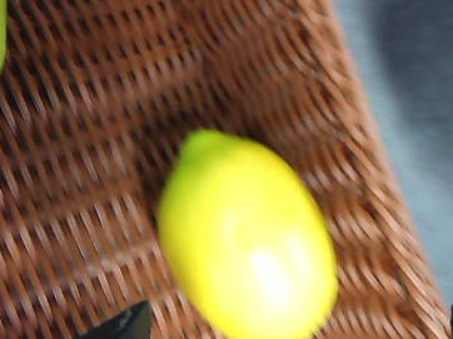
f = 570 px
Whether the lemon located at (x=247, y=242) is to the gripper's right. True or false?
False.
Quick one: is the basket located at (x=83, y=153) leftward of the tool tip? True or false?
True.
Suppose you drive the end effector forward by 9.4 cm. Would you still come up short of the lemon located at (x=247, y=242)? True or false?
False.
What is the vertical displacement of the basket located at (x=83, y=153) from the gripper axis in the gripper frame? Tell me briefly.
Go 1.5 cm up.
Distance from the jaw tips to the basket located at (x=83, y=153) along the approach axis? Tell me briefly.
I'd say 9.0 cm.
